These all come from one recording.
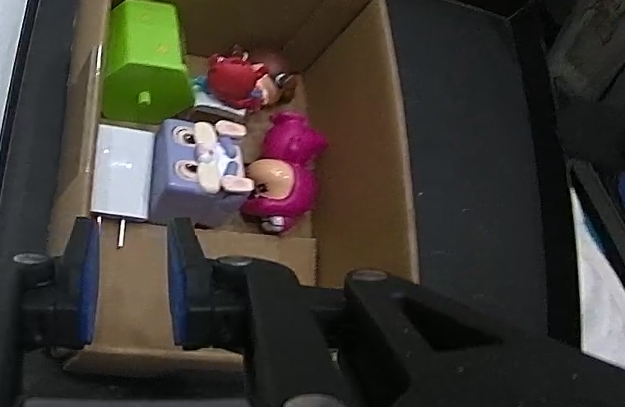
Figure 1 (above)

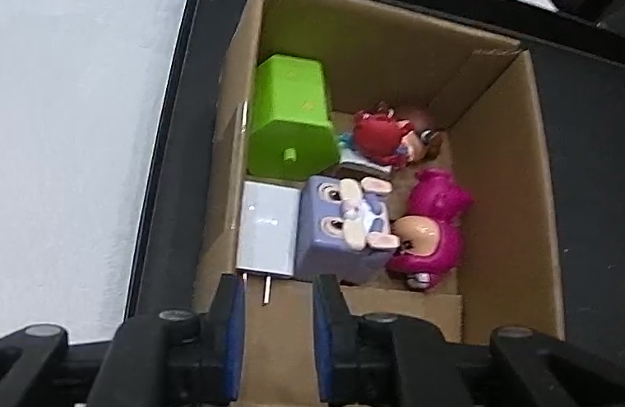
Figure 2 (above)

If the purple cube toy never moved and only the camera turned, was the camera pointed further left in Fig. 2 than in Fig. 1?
yes
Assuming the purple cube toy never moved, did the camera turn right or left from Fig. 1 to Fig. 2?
left
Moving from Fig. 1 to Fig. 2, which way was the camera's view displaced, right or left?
left
